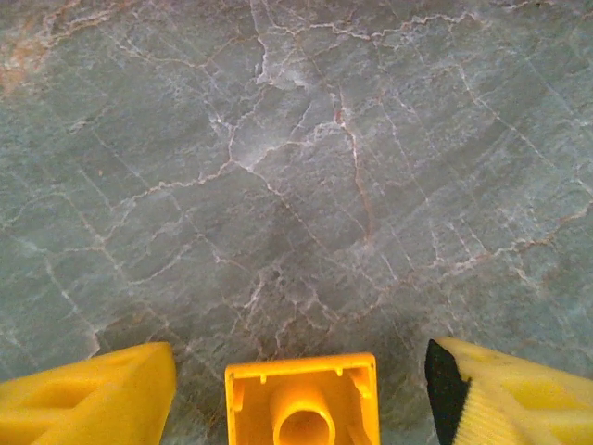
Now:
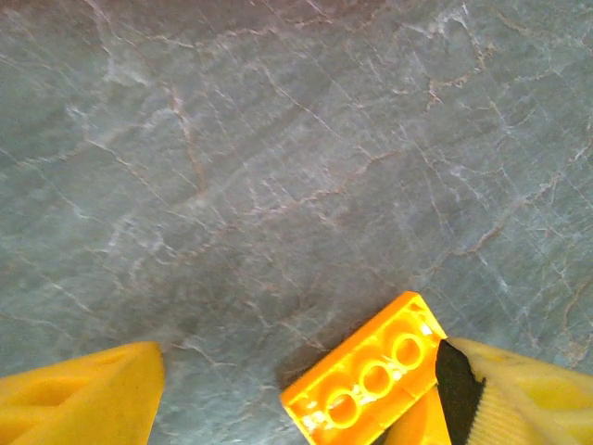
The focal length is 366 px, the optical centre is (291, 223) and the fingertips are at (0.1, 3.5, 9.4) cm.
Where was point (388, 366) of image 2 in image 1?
out of view
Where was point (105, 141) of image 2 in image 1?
[253, 162]
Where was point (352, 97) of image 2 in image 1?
[574, 111]
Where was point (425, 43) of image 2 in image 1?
out of view
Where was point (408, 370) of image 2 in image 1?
out of view
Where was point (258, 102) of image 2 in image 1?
[449, 116]
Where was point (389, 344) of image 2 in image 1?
out of view
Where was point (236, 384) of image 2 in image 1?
out of view
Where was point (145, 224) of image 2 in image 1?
[297, 274]
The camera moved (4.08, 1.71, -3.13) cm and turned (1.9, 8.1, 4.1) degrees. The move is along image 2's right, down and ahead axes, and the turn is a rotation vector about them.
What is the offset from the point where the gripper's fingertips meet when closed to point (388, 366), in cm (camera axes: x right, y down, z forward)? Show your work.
Match in image 1: out of view, so can't triangulate
Depth by eye ≈ 13.3 cm
Right of the camera = (x - centre x) * depth / focal length = (388 - 291) * 13.3 / 366 = 3.5 cm
Down from the camera = (y - centre y) * depth / focal length = (366 - 223) * 13.3 / 366 = 5.2 cm
From the fingertips = (right, down, depth) - fingertips = (3.5, 5.2, 13.3) - (0.1, 3.5, 9.4) = (3.4, 1.7, 3.9) cm
Would closing now pinch that exact spot? no
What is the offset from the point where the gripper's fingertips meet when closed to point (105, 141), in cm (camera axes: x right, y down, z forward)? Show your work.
Match in image 1: (253, 162)
Lens distortion: small
With the camera's turn undone = (253, 162) rotated by (-1.9, -8.1, -4.1) degrees = (196, 178)
Parallax in x = 196 - 105 = 91 px
Pixels from centre = 196 - 291 = -95 px
Depth = (focal length * move right - pixels from centre * move ahead) / parallax = (366 * 4.08 - (-95) * (-3.13)) / 91 = (1493.28 - 297.35) / 91 = 1195.93 / 91 = 13.1 cm
Right of the camera ≈ -6.8 cm
Down from the camera ≈ -3.0 cm
From the fingertips = (right, down, depth) - fingertips = (-6.8, -3.0, 13.1) - (0.1, 3.5, 9.4) = (-6.9, -6.5, 3.7) cm
Would closing now pinch that exact spot? no
